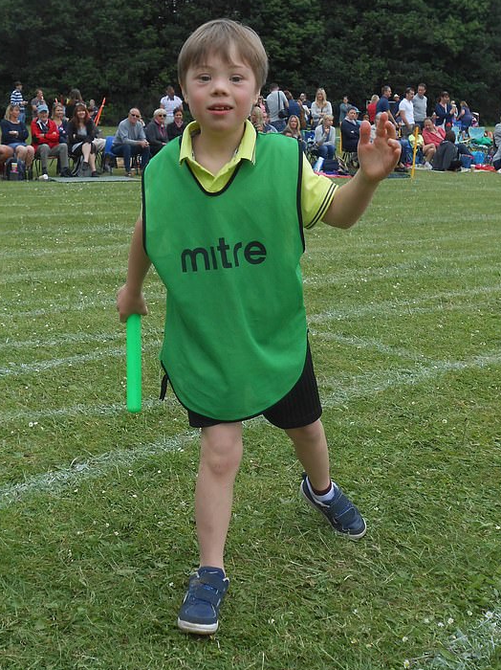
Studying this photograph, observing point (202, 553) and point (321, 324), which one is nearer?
point (202, 553)

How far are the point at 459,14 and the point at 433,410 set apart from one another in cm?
5507

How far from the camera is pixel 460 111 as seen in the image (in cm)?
2593

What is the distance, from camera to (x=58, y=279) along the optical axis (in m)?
6.90

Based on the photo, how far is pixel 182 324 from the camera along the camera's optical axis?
2.51m

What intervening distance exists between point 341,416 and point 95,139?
14351 millimetres

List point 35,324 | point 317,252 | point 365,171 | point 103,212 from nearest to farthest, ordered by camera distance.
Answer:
point 365,171
point 35,324
point 317,252
point 103,212

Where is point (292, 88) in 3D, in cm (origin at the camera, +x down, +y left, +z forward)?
(-1541, -260, 5041)

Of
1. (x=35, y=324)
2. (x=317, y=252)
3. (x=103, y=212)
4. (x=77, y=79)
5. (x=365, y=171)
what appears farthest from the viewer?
(x=77, y=79)

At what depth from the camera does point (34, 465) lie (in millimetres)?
3395

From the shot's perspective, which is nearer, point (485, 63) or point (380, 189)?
point (380, 189)

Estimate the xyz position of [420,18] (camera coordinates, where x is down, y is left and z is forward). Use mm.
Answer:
(-20382, -10942, 52042)

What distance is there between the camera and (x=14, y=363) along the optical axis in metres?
4.69

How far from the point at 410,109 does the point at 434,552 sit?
66.5 feet

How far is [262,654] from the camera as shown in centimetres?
229

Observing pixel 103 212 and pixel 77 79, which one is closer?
pixel 103 212

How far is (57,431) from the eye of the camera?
3753mm

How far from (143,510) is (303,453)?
695 mm

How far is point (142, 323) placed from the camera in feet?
18.6

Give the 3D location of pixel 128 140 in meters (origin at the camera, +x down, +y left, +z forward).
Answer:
(-4.02, 2.52, 16.58)

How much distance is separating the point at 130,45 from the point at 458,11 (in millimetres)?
21668

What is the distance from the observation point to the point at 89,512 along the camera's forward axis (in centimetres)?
305

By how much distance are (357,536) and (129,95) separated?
48291mm
